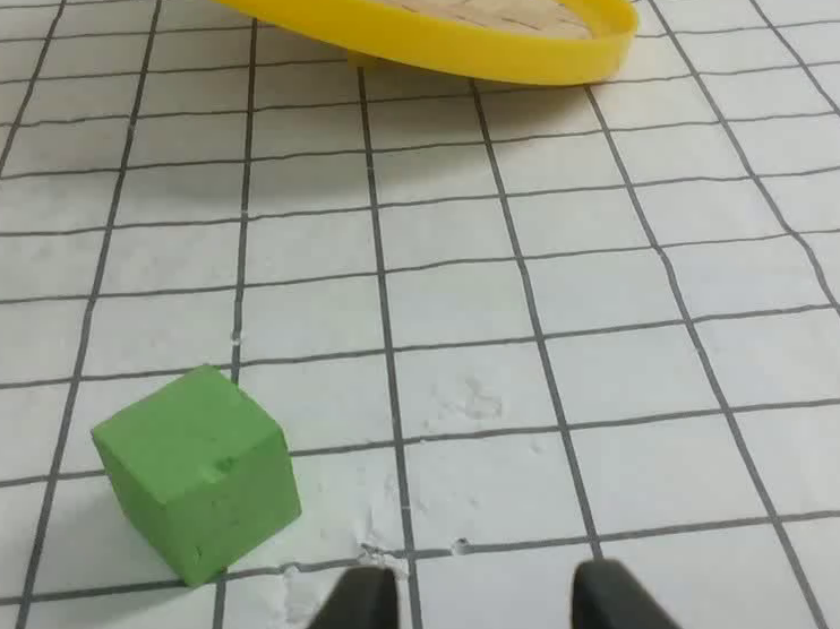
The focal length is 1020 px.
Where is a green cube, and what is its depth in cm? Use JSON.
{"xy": [190, 445], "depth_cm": 24.3}
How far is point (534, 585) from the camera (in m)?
0.253
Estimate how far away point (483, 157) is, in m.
0.400
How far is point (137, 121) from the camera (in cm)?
43.0
